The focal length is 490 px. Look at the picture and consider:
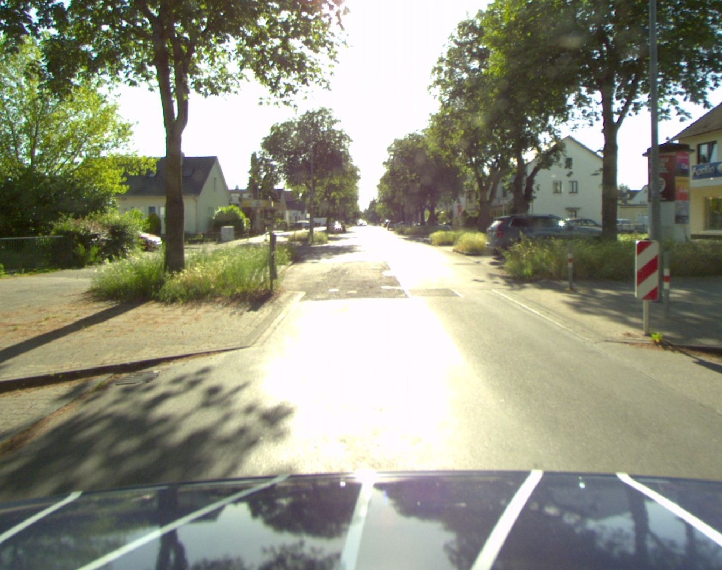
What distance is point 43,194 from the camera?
1966 cm

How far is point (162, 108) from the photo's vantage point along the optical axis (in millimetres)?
10294

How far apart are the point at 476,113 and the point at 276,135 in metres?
19.7

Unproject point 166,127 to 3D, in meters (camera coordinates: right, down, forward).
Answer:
(-4.21, -3.43, 10.38)

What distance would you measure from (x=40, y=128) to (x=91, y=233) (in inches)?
331

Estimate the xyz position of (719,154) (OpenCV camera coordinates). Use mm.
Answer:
(19862, -7246, 26087)

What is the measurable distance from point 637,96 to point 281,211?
55898 millimetres

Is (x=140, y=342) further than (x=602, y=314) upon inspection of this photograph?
No

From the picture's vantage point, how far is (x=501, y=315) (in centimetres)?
887

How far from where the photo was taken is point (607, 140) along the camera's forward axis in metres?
14.0

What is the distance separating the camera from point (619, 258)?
12211mm

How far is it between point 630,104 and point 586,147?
142 feet

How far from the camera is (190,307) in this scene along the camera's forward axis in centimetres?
933

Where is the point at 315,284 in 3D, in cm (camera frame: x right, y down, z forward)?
(-122, -6, 1333)

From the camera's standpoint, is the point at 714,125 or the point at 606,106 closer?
the point at 606,106

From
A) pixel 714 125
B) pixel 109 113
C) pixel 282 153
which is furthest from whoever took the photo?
pixel 282 153

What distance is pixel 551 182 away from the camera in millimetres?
52175

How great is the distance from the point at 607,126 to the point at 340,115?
2954cm

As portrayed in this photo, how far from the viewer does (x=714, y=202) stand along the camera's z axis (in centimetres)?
2689

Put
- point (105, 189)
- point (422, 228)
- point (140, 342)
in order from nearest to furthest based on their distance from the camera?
1. point (140, 342)
2. point (105, 189)
3. point (422, 228)

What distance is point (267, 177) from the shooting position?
37.3m

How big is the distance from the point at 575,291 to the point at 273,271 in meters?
6.76

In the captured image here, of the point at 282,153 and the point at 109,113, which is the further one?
the point at 282,153
